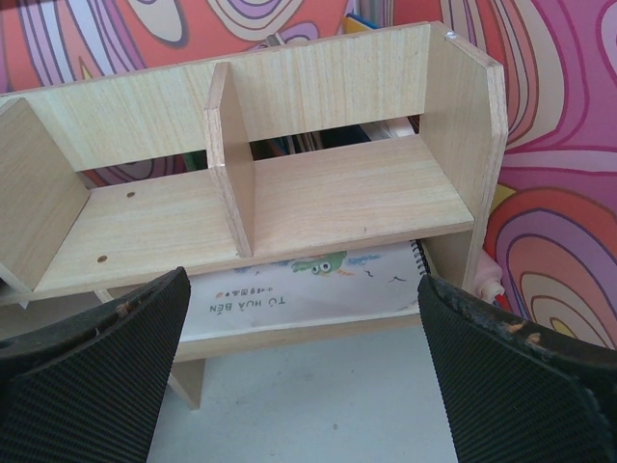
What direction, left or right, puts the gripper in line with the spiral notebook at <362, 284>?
Right.
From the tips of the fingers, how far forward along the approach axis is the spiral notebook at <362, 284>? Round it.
14 centimeters.
